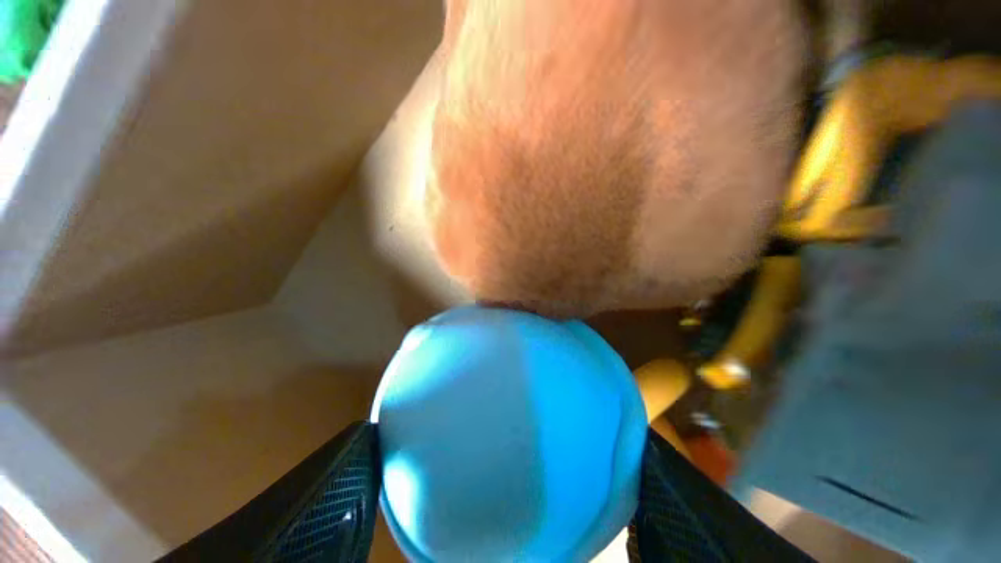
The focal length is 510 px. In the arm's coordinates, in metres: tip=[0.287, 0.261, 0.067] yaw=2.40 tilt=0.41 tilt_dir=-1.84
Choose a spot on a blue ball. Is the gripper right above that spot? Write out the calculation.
Blue ball: pixel (512, 433)
Going straight down, the gripper lands at: (494, 465)
Gap right in the picture ≈ 0.004 m
Gap up in the picture ≈ 0.009 m
Picture right, in the arm's axes = (cos(yaw), sin(yaw)) = (cos(2.40), sin(2.40)) = (-0.737, 0.675)
Picture up, in the arm's axes = (-sin(yaw), cos(yaw)) = (-0.675, -0.737)
Move = gap right × picture right + gap up × picture up = 0.004 × (-0.737, 0.675) + 0.009 × (-0.675, -0.737) = (-0.009, -0.004) m
New position = tip + move = (0.287, 0.261) + (-0.009, -0.004) = (0.278, 0.257) m
Length of the move = √((-0.009)² + (-0.004)²) = 0.010 m
Lined up (within 0.02 m)? 0.010 < 0.02, so yes
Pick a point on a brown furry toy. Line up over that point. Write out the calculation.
Brown furry toy: pixel (609, 157)
Going straight down, the gripper lands at: (494, 465)
Gap right in the picture ≈ 0.019 m
Gap up in the picture ≈ 0.056 m
Picture right, in the arm's axes = (cos(yaw), sin(yaw)) = (cos(2.40), sin(2.40)) = (-0.737, 0.675)
Picture up, in the arm's axes = (-sin(yaw), cos(yaw)) = (-0.675, -0.737)
Move = gap right × picture right + gap up × picture up = 0.019 × (-0.737, 0.675) + 0.056 × (-0.675, -0.737) = (-0.052, -0.028) m
New position = tip + move = (0.287, 0.261) + (-0.052, -0.028) = (0.235, 0.233) m
Length of the move = √((-0.052)² + (-0.028)²) = 0.059 m
Already lined up (within 0.02 m)? 0.059 ≥ 0.02, so no
